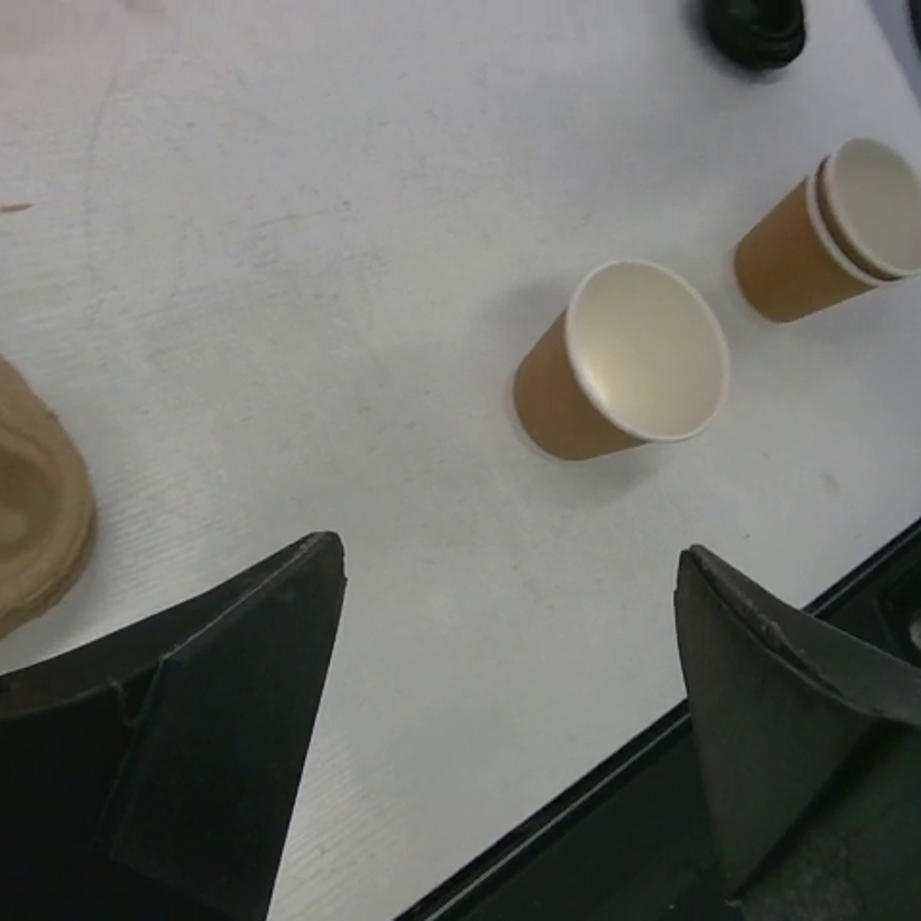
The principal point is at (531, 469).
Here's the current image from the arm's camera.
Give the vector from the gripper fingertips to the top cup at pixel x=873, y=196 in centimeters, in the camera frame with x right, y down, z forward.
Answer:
(19.9, -17.2, 27.5)
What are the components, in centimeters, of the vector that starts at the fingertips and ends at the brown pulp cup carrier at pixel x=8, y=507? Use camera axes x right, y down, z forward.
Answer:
(-17.2, -0.4, 10.3)
